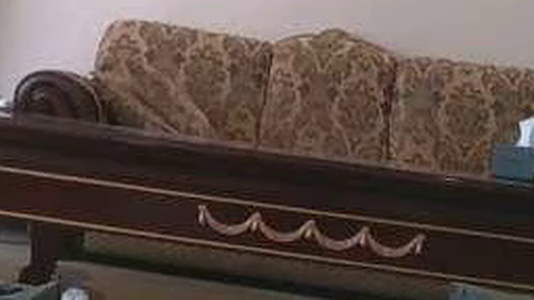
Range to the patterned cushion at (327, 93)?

approx. 3.377 meters

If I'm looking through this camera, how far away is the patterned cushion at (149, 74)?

approx. 3.022 meters

